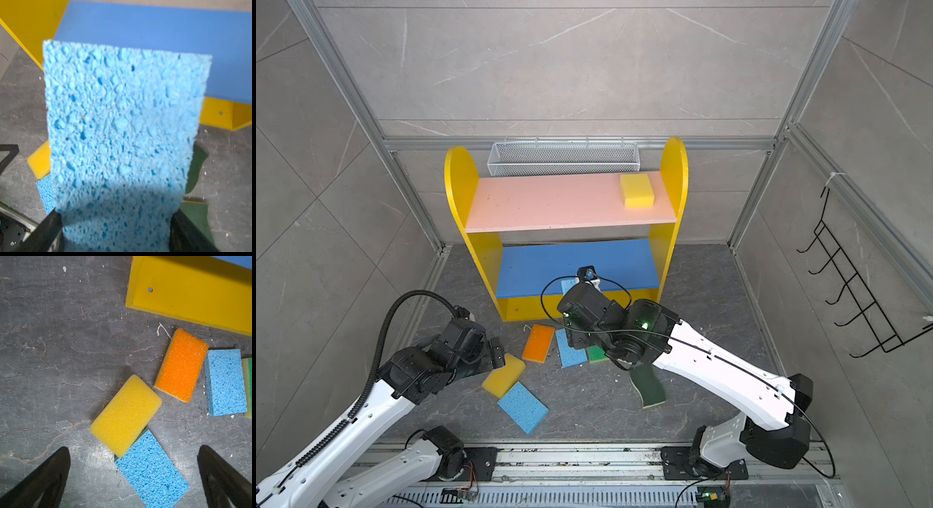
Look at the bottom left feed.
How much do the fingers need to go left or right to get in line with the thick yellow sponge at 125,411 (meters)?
That's 0.014 m to the left.
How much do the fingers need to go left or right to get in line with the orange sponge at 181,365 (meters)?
That's 0.090 m to the right.
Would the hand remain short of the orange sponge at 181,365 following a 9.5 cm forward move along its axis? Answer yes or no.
yes
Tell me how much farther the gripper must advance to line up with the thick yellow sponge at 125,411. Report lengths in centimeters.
Roughly 12.1 cm.
